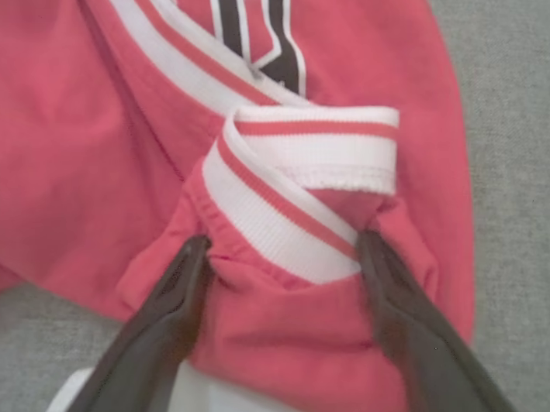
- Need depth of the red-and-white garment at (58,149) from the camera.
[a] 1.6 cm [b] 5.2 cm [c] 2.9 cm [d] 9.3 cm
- d
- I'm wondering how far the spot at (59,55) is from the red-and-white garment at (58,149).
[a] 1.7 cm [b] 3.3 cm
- b
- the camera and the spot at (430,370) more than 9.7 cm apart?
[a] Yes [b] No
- b
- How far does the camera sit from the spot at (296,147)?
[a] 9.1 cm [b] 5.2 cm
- a
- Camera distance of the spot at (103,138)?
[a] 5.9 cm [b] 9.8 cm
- b
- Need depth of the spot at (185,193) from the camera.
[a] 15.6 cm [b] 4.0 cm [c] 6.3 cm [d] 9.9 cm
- d
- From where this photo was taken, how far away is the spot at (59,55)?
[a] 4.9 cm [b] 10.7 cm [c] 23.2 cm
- b
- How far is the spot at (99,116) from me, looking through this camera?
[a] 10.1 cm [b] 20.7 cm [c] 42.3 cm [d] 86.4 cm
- a
